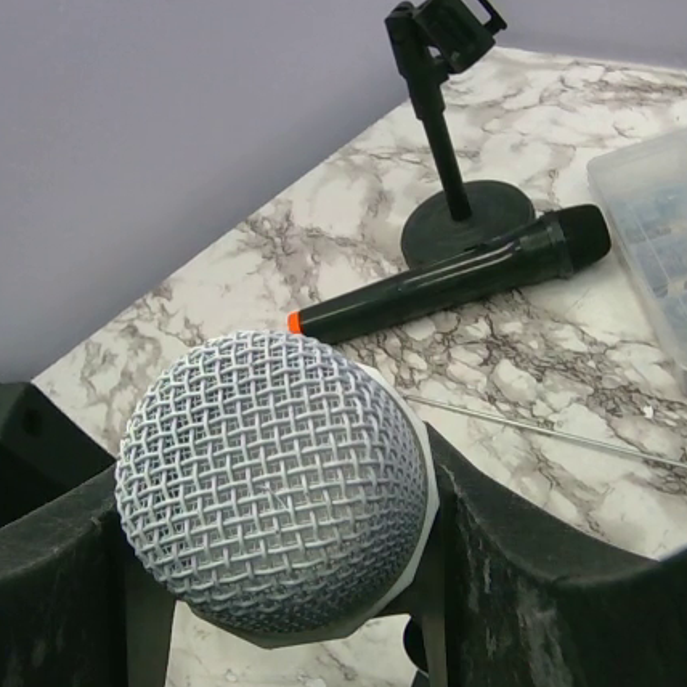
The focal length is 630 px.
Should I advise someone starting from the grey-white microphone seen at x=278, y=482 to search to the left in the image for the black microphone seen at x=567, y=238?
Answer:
No
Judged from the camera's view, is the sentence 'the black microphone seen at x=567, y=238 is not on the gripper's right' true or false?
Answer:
False
